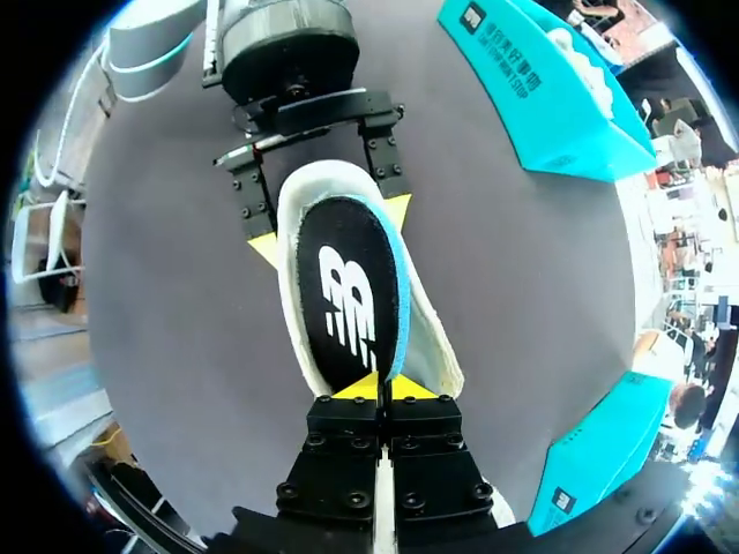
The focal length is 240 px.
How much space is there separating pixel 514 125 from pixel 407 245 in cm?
22.1

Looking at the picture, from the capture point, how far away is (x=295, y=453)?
7.60 inches

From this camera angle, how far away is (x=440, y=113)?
0.747 ft

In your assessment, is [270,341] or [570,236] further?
[570,236]

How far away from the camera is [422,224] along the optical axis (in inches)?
8.68

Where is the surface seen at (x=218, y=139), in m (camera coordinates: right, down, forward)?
(-0.179, -0.155, 0.180)

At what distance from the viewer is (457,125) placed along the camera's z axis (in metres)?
0.232

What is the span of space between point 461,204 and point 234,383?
0.931ft

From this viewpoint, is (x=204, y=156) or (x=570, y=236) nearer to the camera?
(x=204, y=156)

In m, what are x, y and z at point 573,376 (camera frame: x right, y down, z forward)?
(0.279, 0.139, 0.263)

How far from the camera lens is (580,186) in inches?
10.81

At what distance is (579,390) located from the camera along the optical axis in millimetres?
268

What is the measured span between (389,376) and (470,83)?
0.368 meters

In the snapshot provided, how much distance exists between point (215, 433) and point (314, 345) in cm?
19.9

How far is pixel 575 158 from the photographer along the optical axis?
202 mm

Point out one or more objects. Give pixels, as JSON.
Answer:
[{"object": "black insole", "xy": [346, 307]}]

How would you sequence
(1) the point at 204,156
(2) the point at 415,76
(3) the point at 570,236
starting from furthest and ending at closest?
1. (3) the point at 570,236
2. (2) the point at 415,76
3. (1) the point at 204,156

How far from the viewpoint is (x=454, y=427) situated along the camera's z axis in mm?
73
